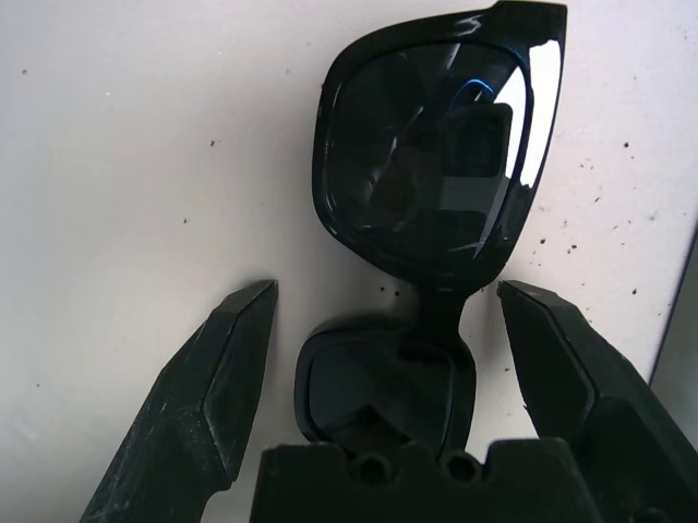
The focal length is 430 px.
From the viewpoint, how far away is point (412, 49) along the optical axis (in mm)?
96

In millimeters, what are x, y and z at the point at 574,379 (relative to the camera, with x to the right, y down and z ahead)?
(44, 23, 83)

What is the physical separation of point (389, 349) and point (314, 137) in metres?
0.059

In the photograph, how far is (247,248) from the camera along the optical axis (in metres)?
0.112

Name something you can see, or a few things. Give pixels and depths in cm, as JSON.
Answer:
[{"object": "black sunglasses", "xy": [435, 151], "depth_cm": 10.2}]

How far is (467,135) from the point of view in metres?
0.101

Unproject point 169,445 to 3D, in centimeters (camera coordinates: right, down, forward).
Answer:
(-2.8, 3.0, 6.9)

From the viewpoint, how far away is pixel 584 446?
3.20 inches

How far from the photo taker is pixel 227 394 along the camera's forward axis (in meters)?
0.083

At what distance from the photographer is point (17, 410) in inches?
4.77

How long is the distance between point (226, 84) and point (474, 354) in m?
0.105

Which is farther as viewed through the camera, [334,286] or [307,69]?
[334,286]

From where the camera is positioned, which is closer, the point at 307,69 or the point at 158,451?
the point at 158,451

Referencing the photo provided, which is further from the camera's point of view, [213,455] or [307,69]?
[307,69]

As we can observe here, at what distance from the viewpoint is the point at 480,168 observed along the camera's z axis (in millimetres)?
103

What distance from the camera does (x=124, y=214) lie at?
0.106 m

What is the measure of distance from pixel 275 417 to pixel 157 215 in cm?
7.2

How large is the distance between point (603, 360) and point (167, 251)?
10.2 cm
